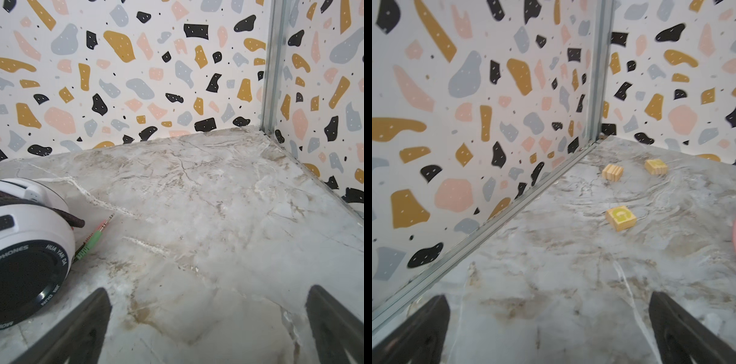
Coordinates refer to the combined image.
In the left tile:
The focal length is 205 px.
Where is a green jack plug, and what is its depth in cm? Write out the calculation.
Position in the image: (88, 243)
Edges: (78, 259), (114, 214)
Size in pixels = √((114 − 78)² + (259 − 214)²) = 58 px
Real size ≈ 7.2 cm
Distance from the camera = focal length × real size ÷ size in pixels = 205 × 7.2 ÷ 58 = 25.4 cm
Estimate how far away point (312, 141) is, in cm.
42.3
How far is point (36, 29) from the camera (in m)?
0.377
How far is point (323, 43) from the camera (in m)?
0.360
